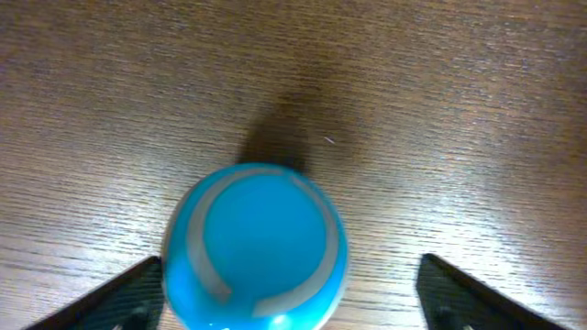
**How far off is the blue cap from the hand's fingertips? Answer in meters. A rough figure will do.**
0.02 m

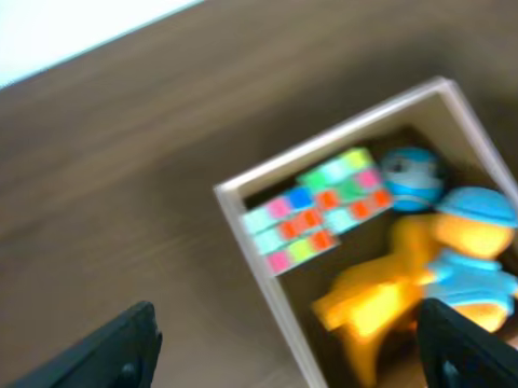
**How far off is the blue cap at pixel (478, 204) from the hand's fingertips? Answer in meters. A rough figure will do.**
0.20 m

